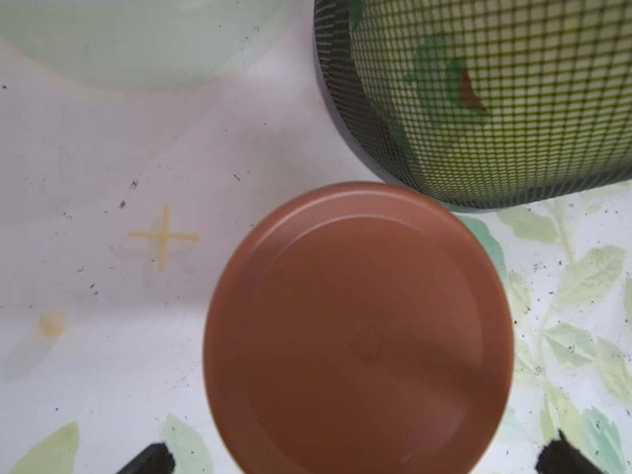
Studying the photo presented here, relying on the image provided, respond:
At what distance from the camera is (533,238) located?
0.220 metres

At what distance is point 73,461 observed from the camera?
19.0cm

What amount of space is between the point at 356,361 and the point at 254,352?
0.96 inches

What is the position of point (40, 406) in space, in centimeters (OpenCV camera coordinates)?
(-12.6, 7.4, 19.2)

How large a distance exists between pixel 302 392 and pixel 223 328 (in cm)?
2.4

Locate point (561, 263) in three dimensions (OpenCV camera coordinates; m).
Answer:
(0.153, 0.016, 0.219)

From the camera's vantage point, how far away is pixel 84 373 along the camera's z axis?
19.5cm

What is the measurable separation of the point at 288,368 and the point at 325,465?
23mm

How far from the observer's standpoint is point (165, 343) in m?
0.199

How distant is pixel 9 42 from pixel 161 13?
7.4cm

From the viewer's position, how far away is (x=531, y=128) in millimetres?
109

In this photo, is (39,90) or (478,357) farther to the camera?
(39,90)

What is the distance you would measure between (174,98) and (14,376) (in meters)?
0.147

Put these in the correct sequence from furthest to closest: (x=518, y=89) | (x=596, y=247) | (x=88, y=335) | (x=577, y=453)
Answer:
1. (x=596, y=247)
2. (x=88, y=335)
3. (x=518, y=89)
4. (x=577, y=453)

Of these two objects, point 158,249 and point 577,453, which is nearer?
point 577,453

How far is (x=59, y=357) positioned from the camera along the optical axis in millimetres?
196

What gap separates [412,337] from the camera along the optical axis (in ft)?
0.306

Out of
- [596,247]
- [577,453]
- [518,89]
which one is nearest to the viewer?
[577,453]

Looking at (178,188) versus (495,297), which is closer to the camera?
(495,297)

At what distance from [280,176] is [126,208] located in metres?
0.078

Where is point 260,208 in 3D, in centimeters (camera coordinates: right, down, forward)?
(-2.9, -1.4, 21.2)

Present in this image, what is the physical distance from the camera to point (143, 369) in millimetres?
197

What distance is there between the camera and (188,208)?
20.9 cm
